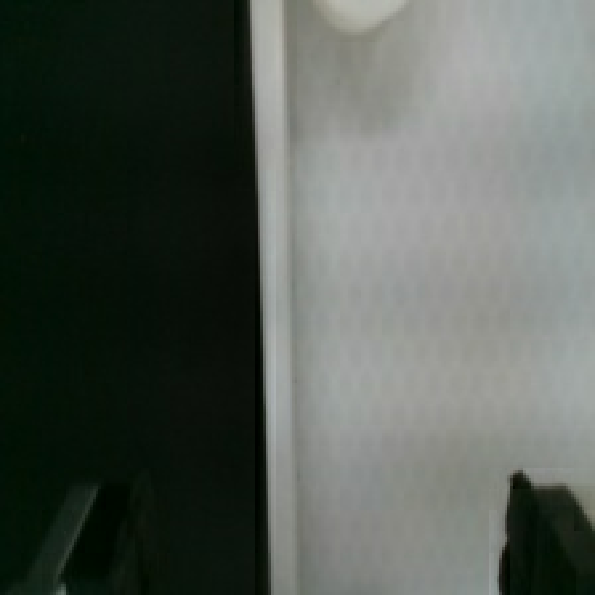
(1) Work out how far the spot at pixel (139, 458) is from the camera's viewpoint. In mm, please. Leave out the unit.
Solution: 139
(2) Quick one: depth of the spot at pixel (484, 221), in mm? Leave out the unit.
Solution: 121
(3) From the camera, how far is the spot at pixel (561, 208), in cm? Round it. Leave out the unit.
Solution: 12
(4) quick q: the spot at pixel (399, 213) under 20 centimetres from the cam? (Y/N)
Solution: Y
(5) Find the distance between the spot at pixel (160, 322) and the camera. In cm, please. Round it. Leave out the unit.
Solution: 13
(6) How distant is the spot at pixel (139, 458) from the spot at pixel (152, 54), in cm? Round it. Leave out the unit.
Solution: 7
